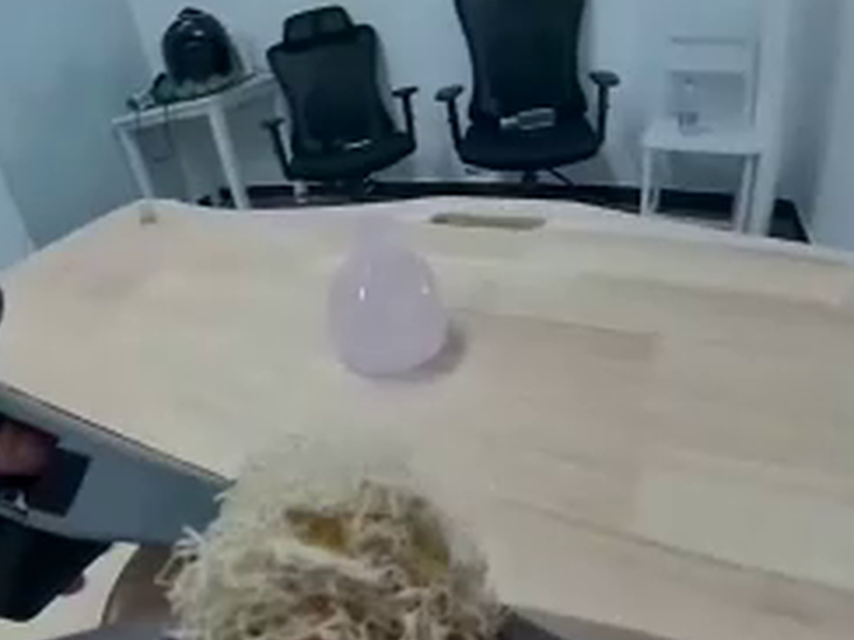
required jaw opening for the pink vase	7 cm.
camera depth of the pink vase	32 cm.
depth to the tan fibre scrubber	7 cm.
